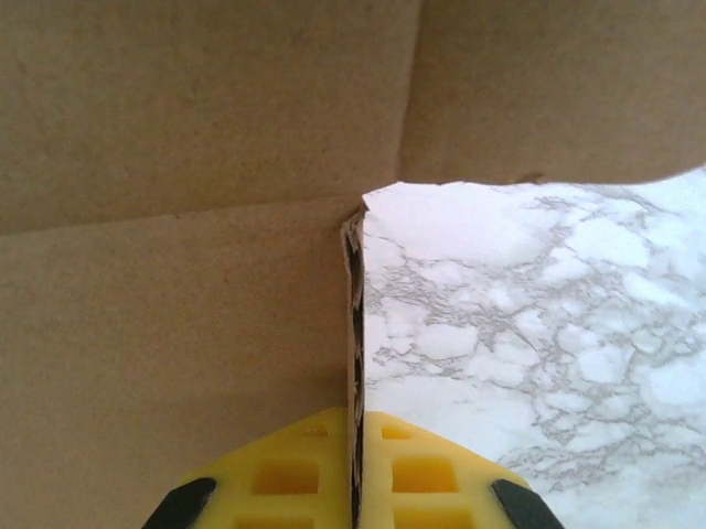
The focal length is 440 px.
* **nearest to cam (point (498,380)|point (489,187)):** point (498,380)
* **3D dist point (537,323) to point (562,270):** 1.9 in
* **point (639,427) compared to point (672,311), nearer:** point (639,427)
